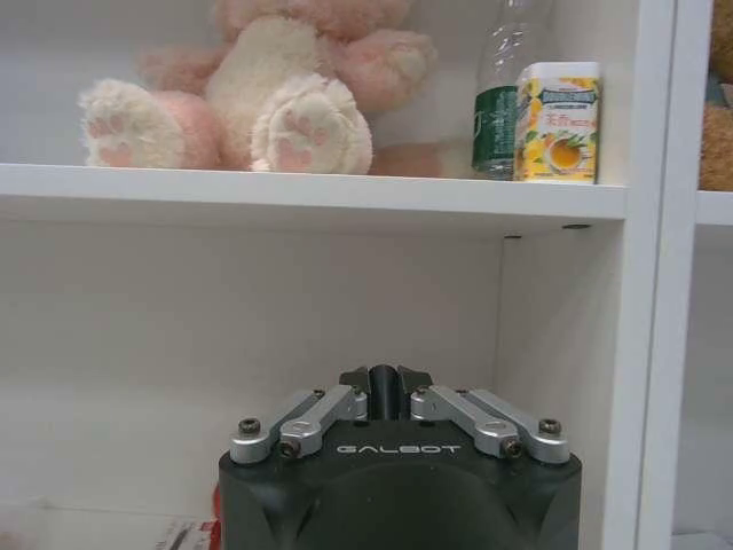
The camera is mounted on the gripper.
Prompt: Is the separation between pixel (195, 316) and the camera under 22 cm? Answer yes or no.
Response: No

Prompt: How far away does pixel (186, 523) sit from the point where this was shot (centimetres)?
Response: 45.6 cm

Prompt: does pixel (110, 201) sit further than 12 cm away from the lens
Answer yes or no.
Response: Yes

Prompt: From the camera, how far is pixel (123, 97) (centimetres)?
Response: 27.5 cm

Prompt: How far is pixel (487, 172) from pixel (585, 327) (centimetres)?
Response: 13.6 cm

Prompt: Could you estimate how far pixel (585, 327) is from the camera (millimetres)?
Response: 283 mm

